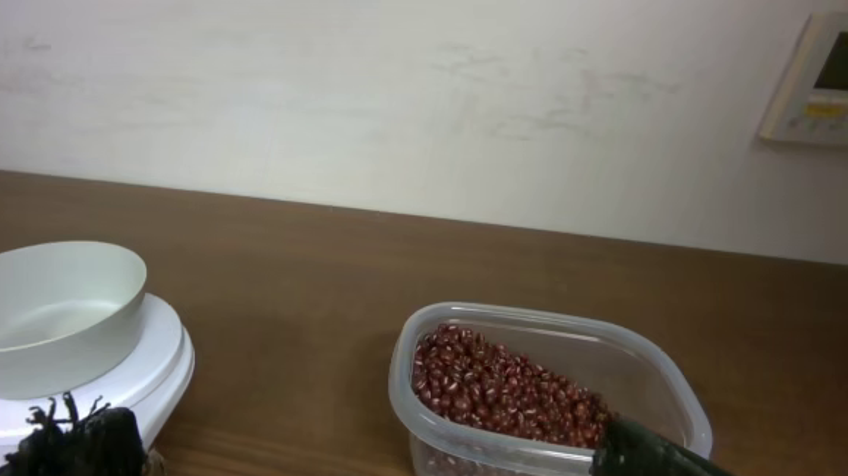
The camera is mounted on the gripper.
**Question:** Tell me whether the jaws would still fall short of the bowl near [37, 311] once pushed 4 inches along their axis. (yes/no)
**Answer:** Yes.

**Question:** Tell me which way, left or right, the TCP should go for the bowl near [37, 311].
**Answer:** Left.

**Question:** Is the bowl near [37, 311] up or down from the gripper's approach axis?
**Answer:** Down.

